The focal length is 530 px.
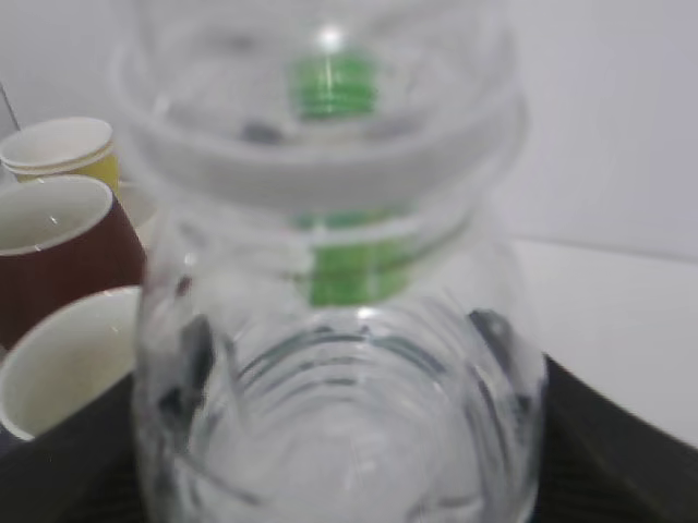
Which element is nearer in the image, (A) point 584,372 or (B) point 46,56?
(A) point 584,372

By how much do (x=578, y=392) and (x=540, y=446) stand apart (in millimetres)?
11

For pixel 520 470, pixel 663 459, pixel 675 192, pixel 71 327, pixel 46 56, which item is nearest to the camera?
pixel 663 459

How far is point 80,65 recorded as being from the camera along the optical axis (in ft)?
1.412

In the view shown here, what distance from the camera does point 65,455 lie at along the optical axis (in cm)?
6.8

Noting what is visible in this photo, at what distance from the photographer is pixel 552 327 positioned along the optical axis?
0.260 metres

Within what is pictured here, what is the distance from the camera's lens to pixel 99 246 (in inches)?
11.23

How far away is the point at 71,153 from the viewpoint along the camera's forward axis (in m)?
0.385

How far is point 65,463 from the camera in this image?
0.066 m

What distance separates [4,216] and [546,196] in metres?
0.322

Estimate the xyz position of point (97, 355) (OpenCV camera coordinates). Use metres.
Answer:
(-0.110, 0.049, 0.233)

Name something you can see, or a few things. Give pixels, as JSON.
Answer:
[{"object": "bottle", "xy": [339, 328]}]

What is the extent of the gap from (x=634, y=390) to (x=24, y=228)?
0.322 metres

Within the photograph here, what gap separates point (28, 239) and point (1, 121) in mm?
291

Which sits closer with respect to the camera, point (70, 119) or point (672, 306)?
point (672, 306)

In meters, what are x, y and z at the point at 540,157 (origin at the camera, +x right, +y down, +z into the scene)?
(0.117, -0.052, 0.333)

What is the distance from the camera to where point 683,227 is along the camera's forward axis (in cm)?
31.5

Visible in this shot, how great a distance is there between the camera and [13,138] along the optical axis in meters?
0.390
